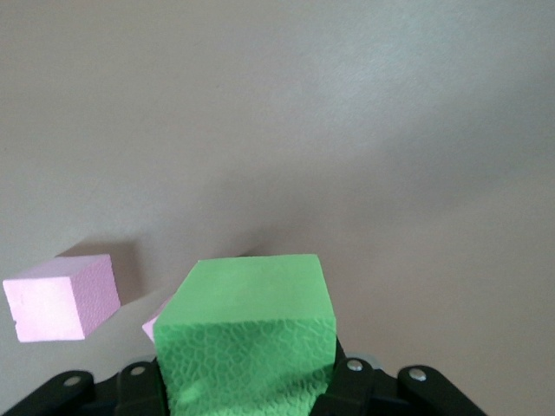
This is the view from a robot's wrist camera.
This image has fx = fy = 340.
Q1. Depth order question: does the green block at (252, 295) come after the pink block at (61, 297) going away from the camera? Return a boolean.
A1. false

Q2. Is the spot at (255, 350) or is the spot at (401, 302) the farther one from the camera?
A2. It's the spot at (401, 302).

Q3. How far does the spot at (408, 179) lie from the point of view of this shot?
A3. 11.8 inches or so.

